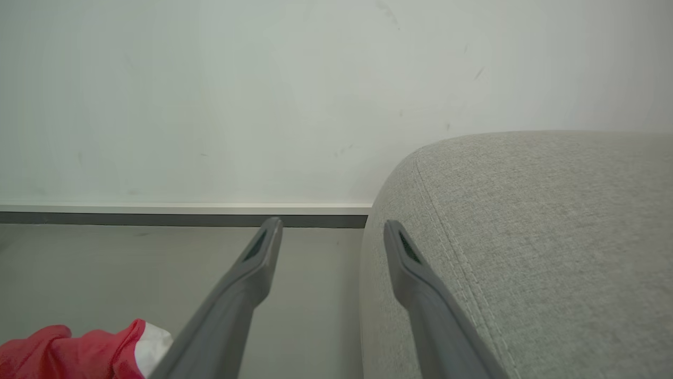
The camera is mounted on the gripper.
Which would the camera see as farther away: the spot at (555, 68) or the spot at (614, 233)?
spot at (555, 68)
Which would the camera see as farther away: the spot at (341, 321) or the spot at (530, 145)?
spot at (341, 321)
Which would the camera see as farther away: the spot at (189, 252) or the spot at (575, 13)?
spot at (189, 252)
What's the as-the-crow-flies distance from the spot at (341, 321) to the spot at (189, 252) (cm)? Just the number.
36.5
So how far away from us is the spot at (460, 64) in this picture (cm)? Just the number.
42.5
